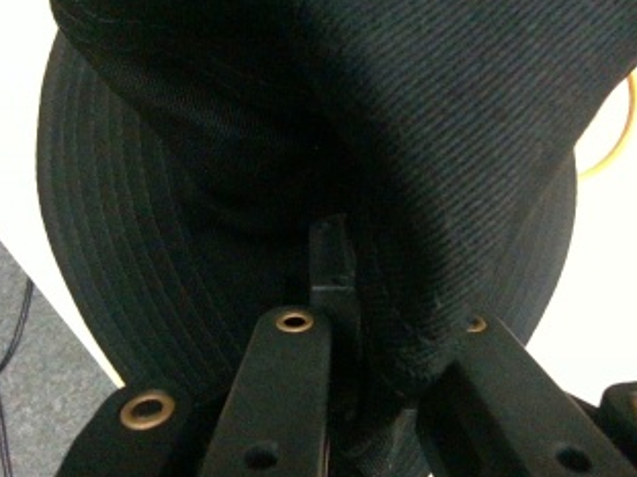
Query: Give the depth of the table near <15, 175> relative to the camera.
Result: The table near <15, 175> has a depth from the camera of 32.8 centimeters.
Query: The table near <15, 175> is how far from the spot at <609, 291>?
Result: The direct distance between the spot at <609, 291> and the table near <15, 175> works out to 45.3 centimeters.
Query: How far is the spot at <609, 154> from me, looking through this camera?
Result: Relative to the camera, the spot at <609, 154> sits at a depth of 34.6 centimeters.
